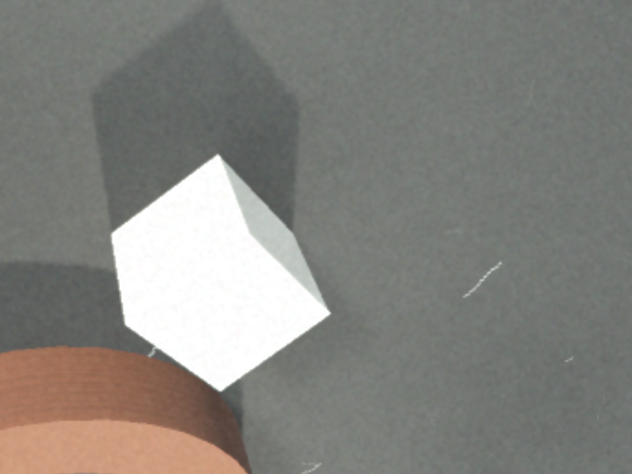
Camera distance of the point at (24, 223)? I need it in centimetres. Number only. 16.5
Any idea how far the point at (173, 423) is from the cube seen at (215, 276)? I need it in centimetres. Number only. 5.4
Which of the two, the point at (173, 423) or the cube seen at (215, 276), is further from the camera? point at (173, 423)
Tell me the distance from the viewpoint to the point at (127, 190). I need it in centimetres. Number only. 16.7
